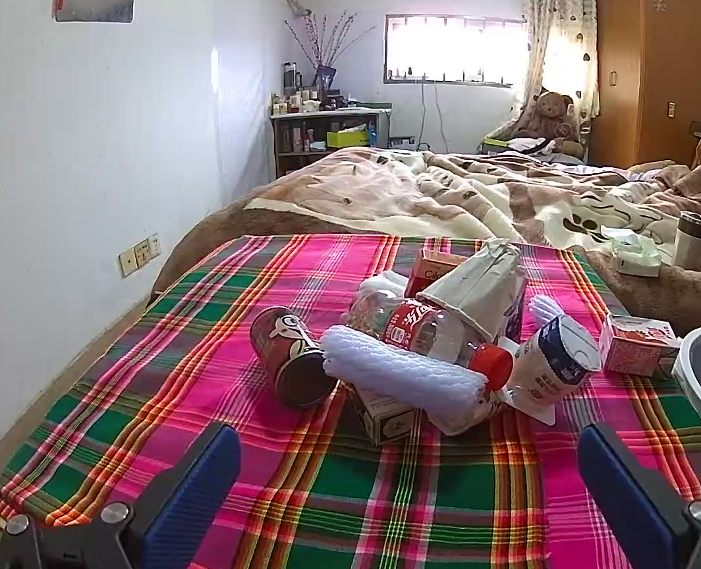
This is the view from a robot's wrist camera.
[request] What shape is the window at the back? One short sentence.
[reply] The window is a wide rectangle.
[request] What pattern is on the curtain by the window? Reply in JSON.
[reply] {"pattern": "dots"}
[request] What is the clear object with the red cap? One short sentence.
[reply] It is an empty plastic drink bottle with a red label.
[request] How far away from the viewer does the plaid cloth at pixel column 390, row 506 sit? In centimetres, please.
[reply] 21.3 centimeters
